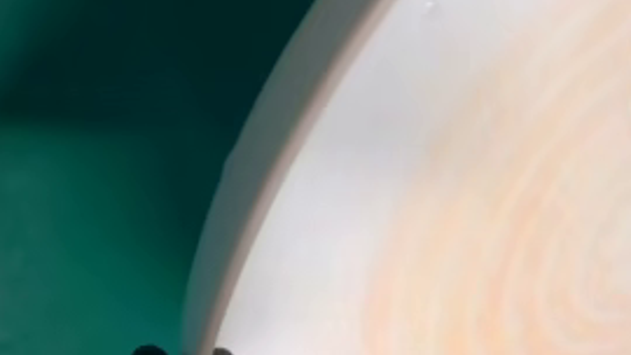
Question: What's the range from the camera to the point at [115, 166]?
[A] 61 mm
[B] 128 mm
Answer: [B]

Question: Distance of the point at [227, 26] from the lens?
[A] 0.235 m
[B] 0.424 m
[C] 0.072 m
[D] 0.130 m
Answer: [D]

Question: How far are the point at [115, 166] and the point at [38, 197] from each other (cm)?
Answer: 1.4 cm

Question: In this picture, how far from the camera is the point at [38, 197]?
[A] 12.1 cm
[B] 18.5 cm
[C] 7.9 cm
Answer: [A]

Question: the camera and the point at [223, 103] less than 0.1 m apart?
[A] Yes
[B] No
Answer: [B]

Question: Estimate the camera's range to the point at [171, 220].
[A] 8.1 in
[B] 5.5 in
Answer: [B]

